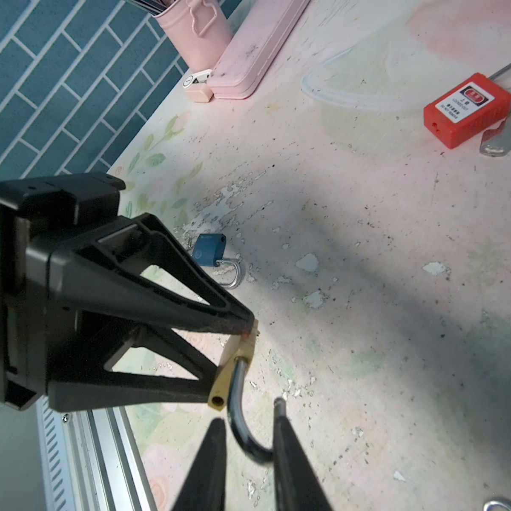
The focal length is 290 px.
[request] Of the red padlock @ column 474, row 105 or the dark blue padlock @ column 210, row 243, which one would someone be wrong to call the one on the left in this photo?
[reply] The red padlock
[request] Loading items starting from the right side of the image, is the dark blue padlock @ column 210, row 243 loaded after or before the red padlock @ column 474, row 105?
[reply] After
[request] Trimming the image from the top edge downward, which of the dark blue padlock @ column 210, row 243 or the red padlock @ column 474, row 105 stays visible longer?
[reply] The dark blue padlock
